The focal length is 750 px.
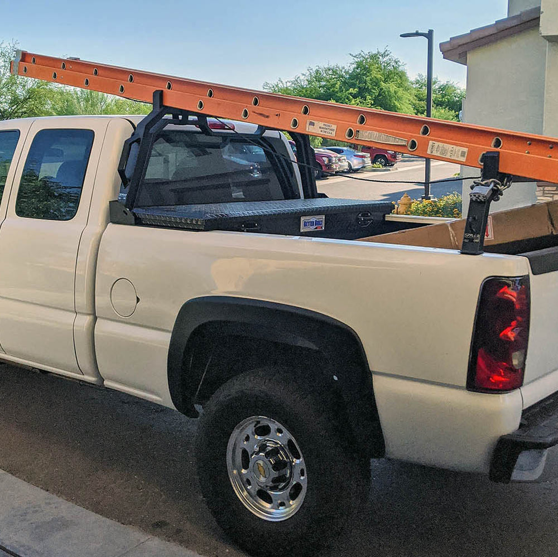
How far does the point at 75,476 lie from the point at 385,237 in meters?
2.22

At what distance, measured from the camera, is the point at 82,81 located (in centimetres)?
440

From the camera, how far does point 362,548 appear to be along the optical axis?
3484 millimetres

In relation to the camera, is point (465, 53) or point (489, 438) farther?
point (465, 53)

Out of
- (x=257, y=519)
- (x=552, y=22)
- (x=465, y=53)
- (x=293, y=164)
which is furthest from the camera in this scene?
(x=465, y=53)

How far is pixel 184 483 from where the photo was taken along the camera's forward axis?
4.18 meters

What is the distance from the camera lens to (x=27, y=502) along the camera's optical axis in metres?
3.85

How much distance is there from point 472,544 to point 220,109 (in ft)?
8.04

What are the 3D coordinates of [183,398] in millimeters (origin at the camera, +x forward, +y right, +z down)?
(3680, -469, 592)

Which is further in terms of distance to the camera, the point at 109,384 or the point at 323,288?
the point at 109,384

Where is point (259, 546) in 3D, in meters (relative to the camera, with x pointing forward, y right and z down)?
(3.30, -0.09, 1.18)

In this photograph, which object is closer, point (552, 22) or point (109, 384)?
point (109, 384)

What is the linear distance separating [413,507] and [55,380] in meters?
3.25

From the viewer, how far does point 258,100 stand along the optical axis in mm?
3641

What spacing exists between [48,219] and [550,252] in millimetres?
2820

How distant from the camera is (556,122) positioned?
12.8 m

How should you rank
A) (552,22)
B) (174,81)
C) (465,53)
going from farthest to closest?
(465,53) → (552,22) → (174,81)

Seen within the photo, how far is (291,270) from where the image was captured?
318 cm

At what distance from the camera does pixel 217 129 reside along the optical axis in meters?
4.84

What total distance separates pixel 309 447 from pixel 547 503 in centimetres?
161

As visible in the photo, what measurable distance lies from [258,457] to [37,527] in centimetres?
118

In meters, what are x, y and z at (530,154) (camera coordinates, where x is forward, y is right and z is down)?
(2.94, 0.99, -0.49)

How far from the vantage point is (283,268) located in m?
3.21
